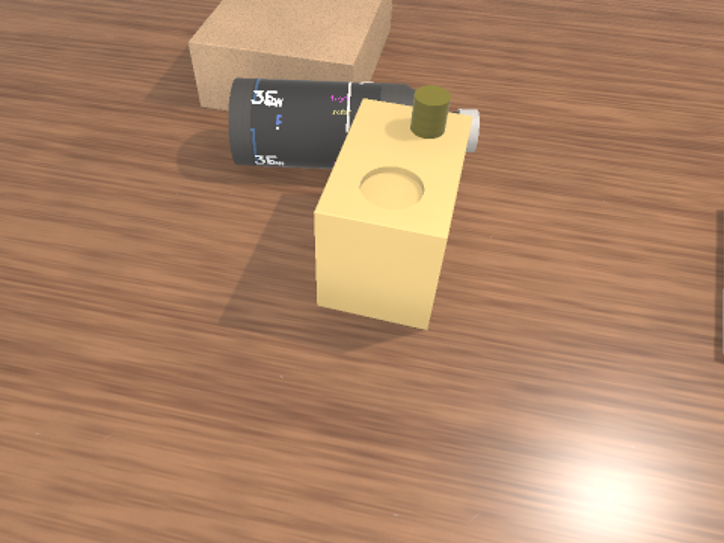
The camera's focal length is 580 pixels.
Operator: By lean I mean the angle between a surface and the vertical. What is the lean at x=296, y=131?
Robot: roughly 26 deg
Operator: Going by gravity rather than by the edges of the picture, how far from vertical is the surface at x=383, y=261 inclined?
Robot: roughly 0 deg
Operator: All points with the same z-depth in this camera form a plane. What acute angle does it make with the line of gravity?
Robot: roughly 50 deg
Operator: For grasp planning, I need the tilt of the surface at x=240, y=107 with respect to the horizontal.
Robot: roughly 36 deg
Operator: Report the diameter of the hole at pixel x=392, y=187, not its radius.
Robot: roughly 3.4 centimetres
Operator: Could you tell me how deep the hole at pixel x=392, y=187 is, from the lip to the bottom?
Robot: roughly 0.4 centimetres
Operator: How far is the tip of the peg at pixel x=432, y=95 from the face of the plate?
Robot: roughly 2.2 centimetres
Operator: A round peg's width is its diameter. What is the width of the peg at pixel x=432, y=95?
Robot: roughly 2.0 centimetres
